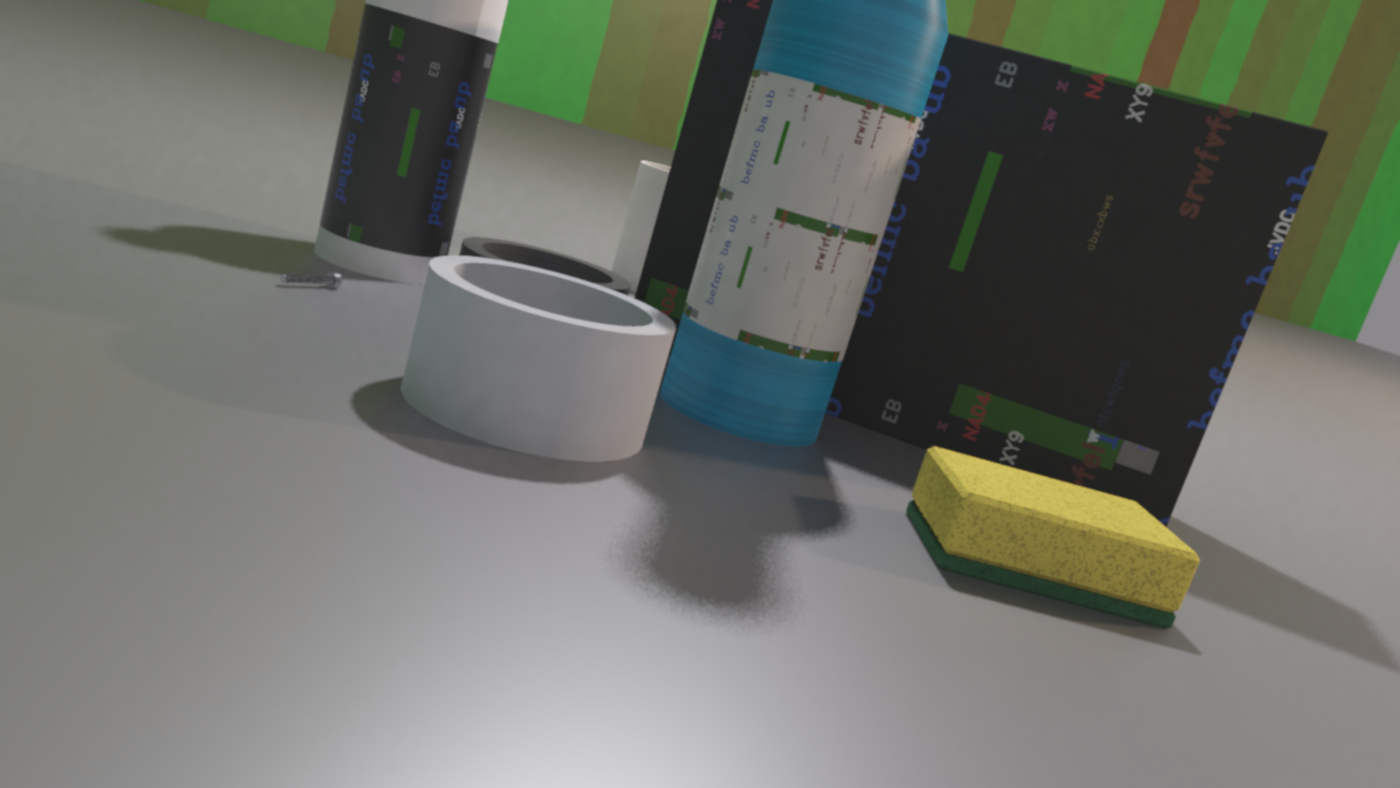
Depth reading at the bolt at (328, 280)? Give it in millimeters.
531
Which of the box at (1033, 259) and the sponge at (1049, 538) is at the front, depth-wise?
sponge
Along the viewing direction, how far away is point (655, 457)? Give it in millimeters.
425
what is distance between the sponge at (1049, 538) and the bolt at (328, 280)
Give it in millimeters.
344
